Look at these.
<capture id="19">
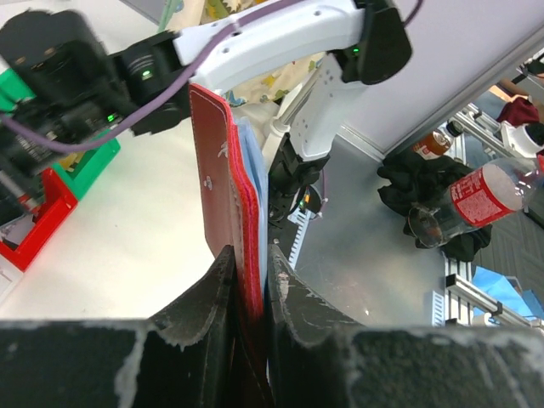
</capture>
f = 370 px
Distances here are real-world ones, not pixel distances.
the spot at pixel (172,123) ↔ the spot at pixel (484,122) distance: 1.40 metres.
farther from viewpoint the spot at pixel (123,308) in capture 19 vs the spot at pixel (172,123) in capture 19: The spot at pixel (123,308) in capture 19.
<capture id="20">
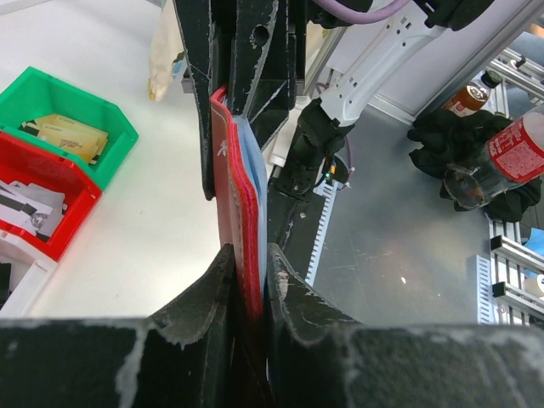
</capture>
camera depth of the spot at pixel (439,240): 0.77 metres.
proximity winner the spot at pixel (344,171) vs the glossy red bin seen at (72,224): The glossy red bin seen at (72,224).
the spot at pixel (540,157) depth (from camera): 0.65 metres.
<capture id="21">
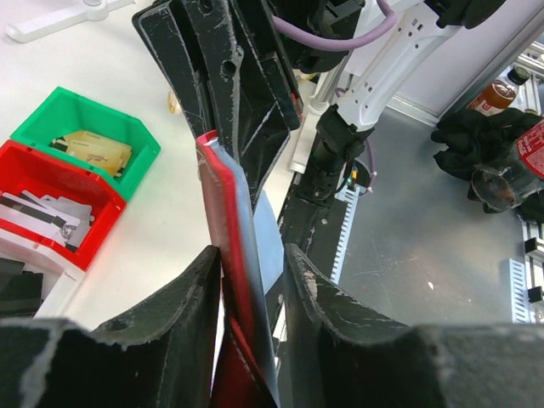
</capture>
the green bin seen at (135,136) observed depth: 0.60 metres.
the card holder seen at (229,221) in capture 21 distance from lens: 0.11 metres.
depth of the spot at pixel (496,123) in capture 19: 1.46 metres.
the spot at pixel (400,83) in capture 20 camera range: 0.89 metres.
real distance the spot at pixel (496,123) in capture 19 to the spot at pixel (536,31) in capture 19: 0.85 metres.
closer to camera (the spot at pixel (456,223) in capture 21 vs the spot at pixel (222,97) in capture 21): The spot at pixel (222,97) in capture 21.
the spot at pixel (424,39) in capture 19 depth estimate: 0.76 metres.
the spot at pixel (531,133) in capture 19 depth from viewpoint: 1.36 metres.
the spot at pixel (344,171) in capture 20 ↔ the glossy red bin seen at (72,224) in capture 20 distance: 0.51 metres.
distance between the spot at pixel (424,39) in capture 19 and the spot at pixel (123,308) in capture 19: 0.75 metres.
